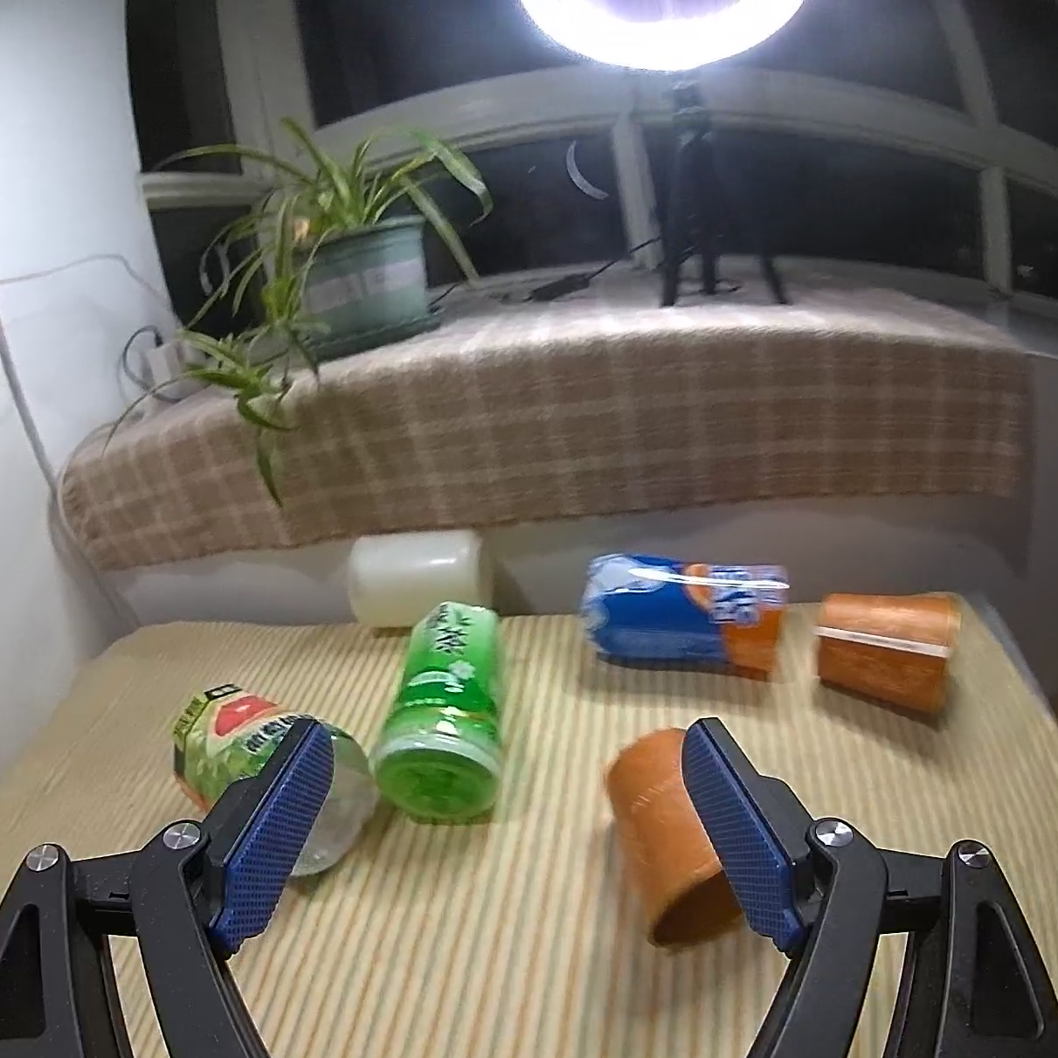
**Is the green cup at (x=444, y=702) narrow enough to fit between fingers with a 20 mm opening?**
no

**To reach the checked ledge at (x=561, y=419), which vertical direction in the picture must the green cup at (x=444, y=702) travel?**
up

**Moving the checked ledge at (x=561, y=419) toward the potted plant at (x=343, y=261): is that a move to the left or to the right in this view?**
left

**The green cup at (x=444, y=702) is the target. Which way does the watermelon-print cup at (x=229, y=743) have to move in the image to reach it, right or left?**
right

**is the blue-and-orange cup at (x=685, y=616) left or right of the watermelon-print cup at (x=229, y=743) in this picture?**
right

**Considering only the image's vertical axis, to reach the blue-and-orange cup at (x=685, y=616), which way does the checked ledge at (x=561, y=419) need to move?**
down

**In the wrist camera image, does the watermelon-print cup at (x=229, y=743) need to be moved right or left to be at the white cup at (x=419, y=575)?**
right

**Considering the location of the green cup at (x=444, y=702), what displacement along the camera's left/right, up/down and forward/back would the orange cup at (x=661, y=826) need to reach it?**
91 mm to the left, 36 mm up, 72 mm forward

